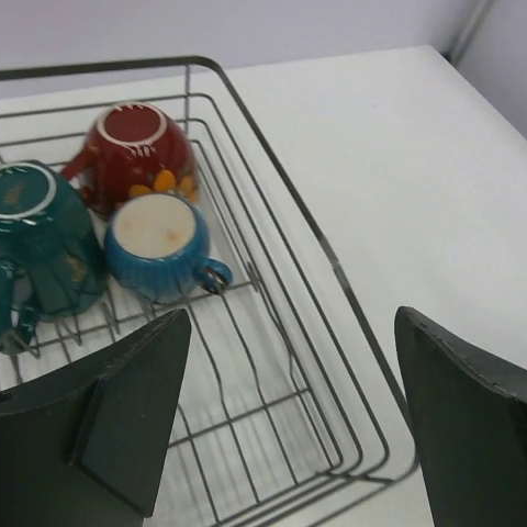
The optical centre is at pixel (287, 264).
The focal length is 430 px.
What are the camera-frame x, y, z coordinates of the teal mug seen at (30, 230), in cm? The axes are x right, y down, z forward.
(-16.1, -2.1, 26.6)
